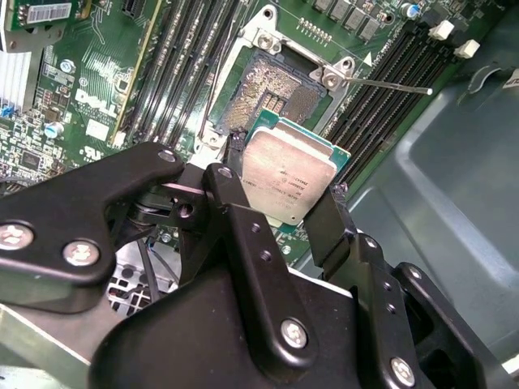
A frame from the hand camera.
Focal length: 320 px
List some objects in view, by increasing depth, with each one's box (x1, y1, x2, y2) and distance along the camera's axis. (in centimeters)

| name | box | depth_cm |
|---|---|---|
| black memory slot | [158, 0, 229, 144] | 18.5 |
| black memory slot | [143, 0, 208, 140] | 19.1 |
| green motherboard | [0, 0, 504, 194] | 19.7 |
| black memory slot | [131, 0, 192, 141] | 19.9 |
| black memory slot | [345, 50, 438, 155] | 20.4 |
| black memory slot | [337, 45, 423, 151] | 21.2 |
| black memory slot | [340, 60, 448, 183] | 22.5 |

